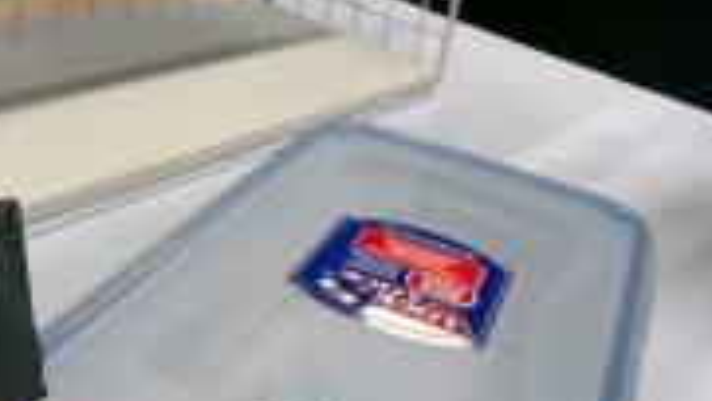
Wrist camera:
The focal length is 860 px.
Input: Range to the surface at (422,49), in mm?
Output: 650 mm.
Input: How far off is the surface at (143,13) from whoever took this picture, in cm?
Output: 59.0 cm.
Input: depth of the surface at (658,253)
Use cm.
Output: 41.6 cm.
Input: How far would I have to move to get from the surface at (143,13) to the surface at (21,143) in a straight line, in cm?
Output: 24.0 cm.
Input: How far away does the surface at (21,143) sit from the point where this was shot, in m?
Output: 0.374 m.
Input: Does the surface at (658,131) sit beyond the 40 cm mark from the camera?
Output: Yes.
